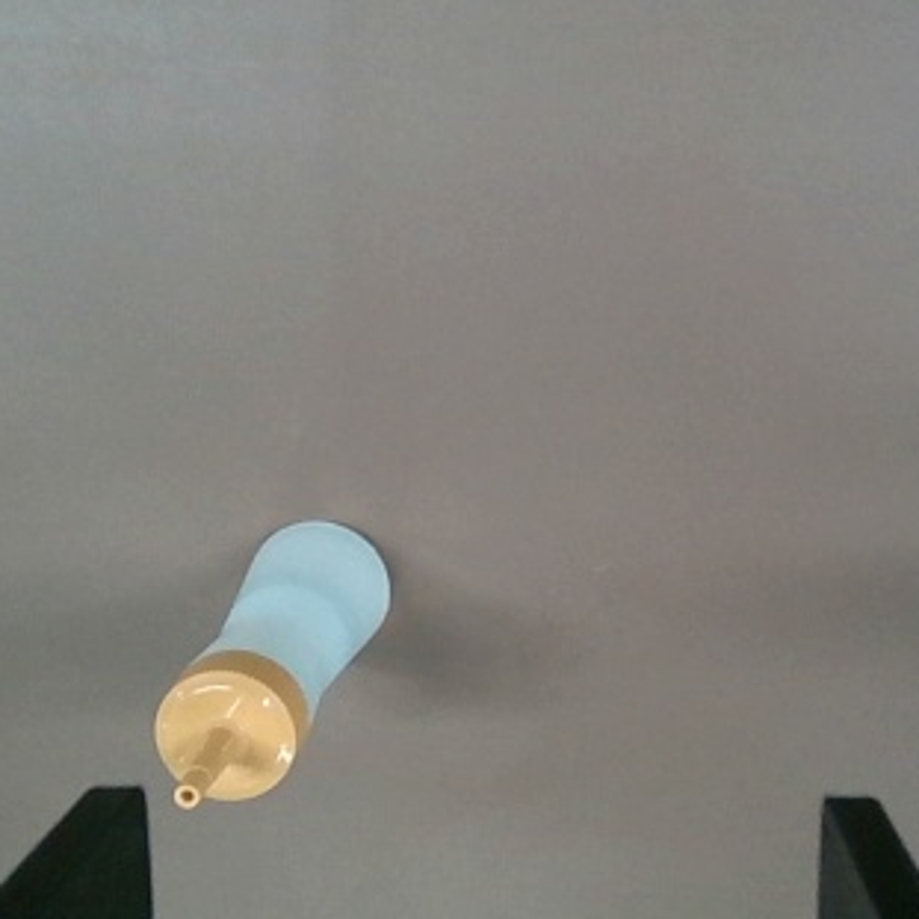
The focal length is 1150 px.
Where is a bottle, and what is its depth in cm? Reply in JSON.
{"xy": [237, 716], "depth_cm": 41.6}
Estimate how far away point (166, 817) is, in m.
0.605
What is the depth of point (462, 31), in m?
0.522
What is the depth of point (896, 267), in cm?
54.0
